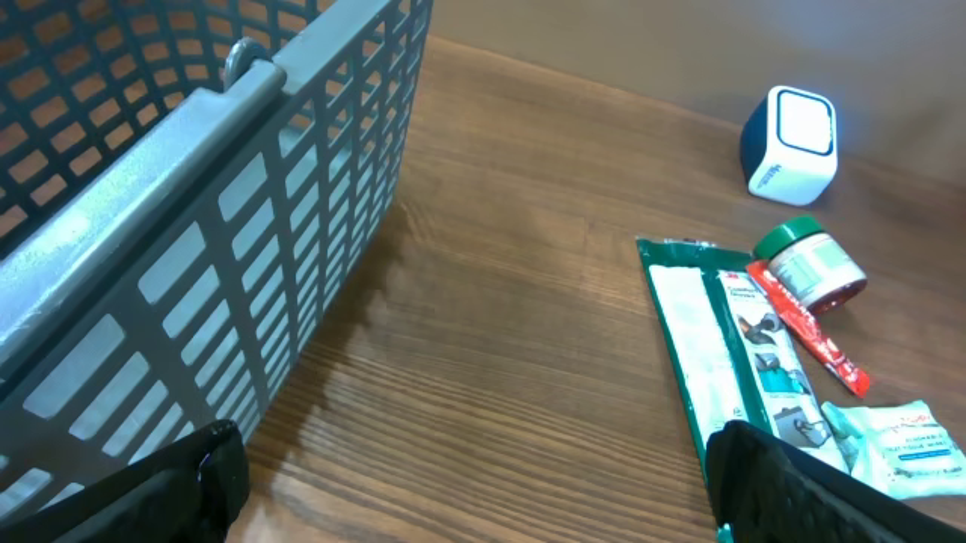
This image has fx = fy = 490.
Operator: quick check: the basket at (203, 144) left or right of the tool tip
Robot: Left
Operator: Can you see if the green packet at (743, 382) is left of the fingertips?
Robot: No
Operator: Estimate the vertical offset, in the gripper's own frame, from the end-effector axis to the basket at (203, 144).
Robot: Up 1.8 inches
